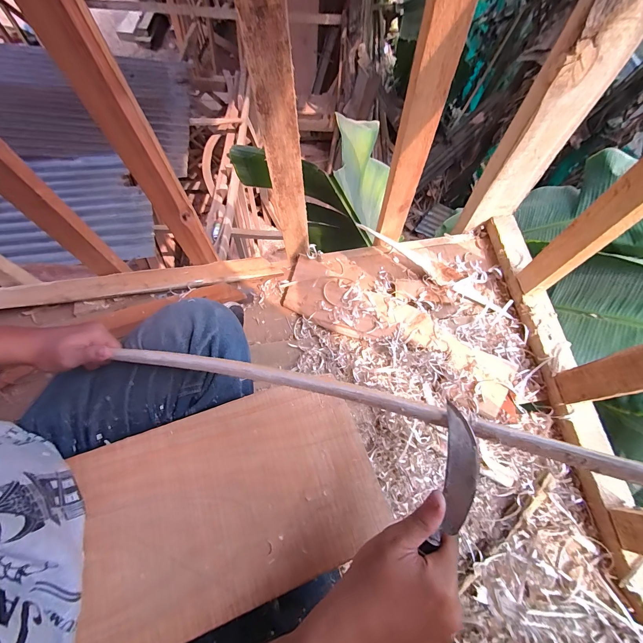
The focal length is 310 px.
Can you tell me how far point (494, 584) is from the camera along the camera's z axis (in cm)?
43.8

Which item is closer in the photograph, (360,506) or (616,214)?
(360,506)

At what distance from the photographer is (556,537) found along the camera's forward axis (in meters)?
0.468

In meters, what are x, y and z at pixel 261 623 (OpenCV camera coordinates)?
(-0.058, 0.292, 0.300)

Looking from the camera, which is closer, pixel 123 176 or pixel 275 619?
pixel 275 619

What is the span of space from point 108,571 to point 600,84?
0.840 m

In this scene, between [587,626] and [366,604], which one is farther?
[587,626]

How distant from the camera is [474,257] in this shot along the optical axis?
67.3 cm

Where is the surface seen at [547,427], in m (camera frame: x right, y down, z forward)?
(0.390, 0.182, 0.535)

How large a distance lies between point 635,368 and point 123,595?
2.084 ft

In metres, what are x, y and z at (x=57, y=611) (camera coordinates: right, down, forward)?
(-0.224, 0.247, 0.264)

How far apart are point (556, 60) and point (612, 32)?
0.055 m

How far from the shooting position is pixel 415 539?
239 mm

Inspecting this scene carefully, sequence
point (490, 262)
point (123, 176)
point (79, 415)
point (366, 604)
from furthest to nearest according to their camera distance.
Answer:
point (123, 176) → point (490, 262) → point (79, 415) → point (366, 604)

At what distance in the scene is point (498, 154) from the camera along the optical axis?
0.549m

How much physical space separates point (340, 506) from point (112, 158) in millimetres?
2386

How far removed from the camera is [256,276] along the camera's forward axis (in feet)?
2.135

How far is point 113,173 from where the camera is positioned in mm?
1875

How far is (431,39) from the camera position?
35.1cm

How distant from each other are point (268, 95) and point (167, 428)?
0.421 m

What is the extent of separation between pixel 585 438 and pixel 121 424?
690mm

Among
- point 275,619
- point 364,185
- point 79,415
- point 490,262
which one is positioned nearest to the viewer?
point 275,619

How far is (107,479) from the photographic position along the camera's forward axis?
0.340m
